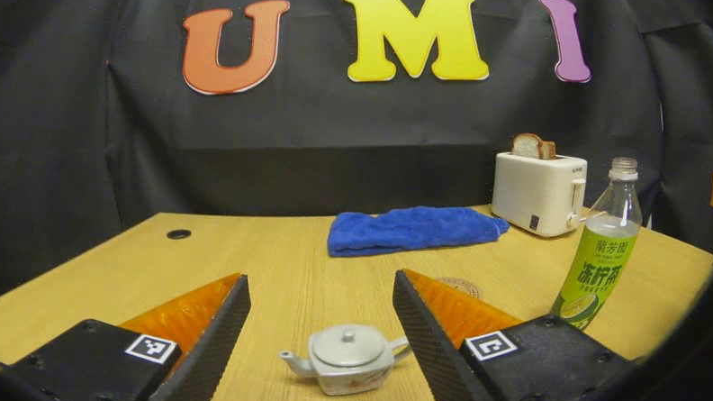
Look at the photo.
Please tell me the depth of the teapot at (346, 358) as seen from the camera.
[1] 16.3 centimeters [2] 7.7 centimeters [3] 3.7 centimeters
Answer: 1
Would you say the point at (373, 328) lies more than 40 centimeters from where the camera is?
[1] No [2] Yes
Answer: 1
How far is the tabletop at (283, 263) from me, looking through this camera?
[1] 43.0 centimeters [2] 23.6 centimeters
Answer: 1
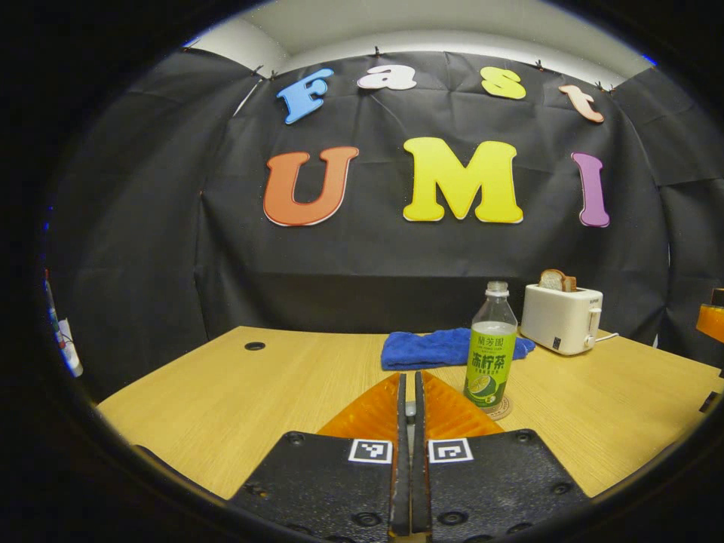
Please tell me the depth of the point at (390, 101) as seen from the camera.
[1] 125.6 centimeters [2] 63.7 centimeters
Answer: 2
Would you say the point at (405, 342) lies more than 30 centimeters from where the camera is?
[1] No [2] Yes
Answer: 2
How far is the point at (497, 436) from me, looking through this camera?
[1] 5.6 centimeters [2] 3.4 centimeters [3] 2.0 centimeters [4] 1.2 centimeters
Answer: 1
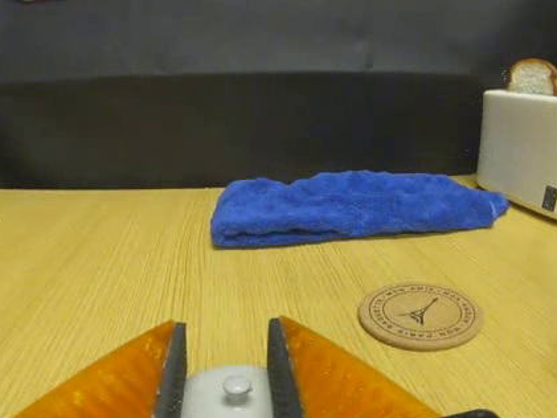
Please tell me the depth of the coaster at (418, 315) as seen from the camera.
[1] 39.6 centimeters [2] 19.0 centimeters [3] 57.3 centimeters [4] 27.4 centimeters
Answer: 4
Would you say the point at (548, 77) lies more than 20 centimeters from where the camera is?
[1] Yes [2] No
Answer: 1
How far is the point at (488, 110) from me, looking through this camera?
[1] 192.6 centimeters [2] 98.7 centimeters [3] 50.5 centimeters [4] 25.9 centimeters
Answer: 3
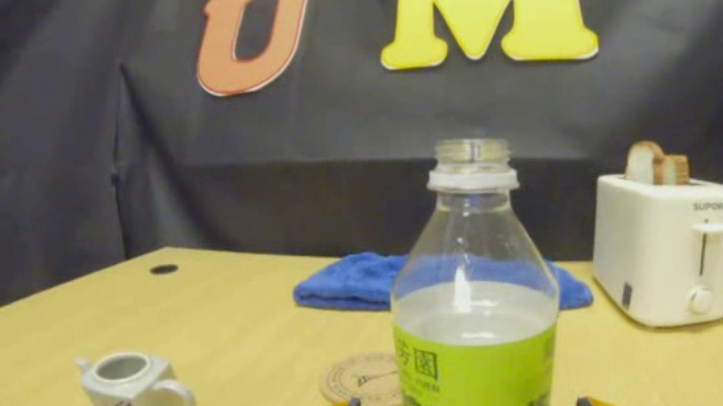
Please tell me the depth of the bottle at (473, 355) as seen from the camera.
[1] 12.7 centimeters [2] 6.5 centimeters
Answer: 1
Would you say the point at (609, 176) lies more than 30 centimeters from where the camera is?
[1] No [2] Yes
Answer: 2
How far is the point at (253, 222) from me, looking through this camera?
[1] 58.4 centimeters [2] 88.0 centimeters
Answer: 2
